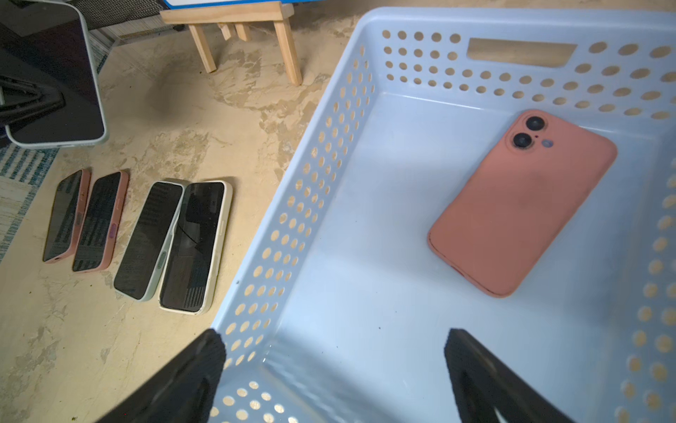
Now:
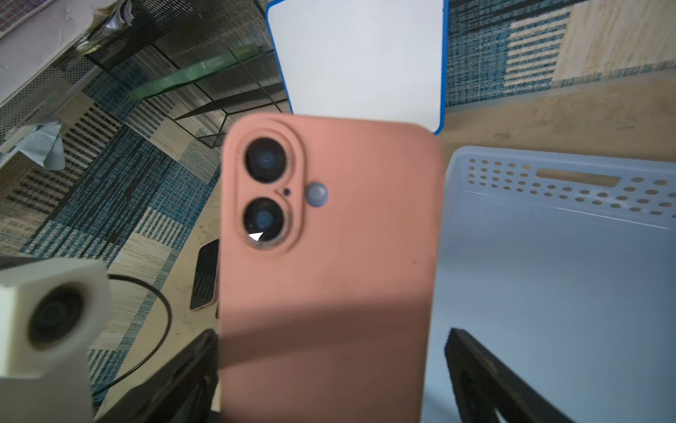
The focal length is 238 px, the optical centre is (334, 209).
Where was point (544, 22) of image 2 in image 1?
out of view
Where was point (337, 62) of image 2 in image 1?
out of view
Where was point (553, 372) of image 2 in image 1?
[450, 317]
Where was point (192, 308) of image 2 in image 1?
[46, 259]
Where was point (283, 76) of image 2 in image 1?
out of view
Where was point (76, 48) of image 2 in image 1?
out of view
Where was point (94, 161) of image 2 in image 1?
out of view
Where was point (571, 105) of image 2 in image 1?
out of view
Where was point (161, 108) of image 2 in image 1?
out of view
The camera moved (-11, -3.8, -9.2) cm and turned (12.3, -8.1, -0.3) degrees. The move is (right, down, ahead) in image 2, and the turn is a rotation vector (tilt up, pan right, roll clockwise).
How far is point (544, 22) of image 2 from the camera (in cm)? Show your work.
Match in image 1: out of view, so can't triangulate
Estimated depth ≈ 36.1 cm
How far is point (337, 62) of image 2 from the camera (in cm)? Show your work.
Match in image 1: out of view, so can't triangulate
Estimated depth ≈ 38.4 cm
